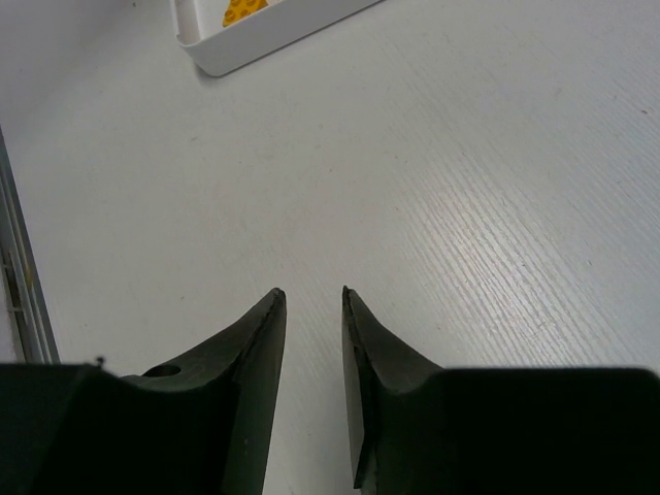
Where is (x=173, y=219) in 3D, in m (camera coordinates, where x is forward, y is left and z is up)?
(0.353, 0.137, 0.030)

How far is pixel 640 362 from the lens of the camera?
0.752 feet

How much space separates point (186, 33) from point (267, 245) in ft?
0.689

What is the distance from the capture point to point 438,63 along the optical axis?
1.013 feet

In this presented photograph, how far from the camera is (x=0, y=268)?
1.321 feet

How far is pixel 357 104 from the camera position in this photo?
0.323 meters

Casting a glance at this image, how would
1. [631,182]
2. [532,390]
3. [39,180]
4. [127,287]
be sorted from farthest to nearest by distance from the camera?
[39,180] → [127,287] → [631,182] → [532,390]

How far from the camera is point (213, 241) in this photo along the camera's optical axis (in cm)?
33.5

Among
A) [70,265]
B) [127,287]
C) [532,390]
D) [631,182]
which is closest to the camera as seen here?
[532,390]

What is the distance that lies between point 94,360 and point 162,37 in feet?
1.056

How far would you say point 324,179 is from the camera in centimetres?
31.7

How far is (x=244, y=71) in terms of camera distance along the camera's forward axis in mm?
366

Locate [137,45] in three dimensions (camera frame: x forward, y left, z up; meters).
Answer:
(0.418, 0.202, 0.218)

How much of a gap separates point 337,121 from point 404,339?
0.178 m

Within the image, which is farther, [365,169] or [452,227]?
[365,169]

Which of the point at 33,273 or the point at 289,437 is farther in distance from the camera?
the point at 33,273

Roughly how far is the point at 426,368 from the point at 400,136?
255 mm

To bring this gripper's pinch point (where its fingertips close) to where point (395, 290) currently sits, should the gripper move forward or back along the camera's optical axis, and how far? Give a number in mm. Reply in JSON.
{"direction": "forward", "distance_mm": 132}

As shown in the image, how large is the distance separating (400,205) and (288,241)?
0.295ft

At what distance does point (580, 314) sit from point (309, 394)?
0.182m

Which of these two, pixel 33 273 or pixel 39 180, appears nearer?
pixel 33 273

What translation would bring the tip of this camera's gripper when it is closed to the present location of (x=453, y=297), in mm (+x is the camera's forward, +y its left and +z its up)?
(119, -88, -13)

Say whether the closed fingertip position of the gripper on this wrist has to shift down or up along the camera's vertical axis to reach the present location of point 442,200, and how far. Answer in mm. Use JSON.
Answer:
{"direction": "up", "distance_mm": 54}

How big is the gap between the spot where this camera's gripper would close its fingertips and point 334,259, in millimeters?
151

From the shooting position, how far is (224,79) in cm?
37.1

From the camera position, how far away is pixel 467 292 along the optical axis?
0.266 meters

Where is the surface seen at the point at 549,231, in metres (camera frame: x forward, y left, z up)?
(0.259, -0.141, 0.014)
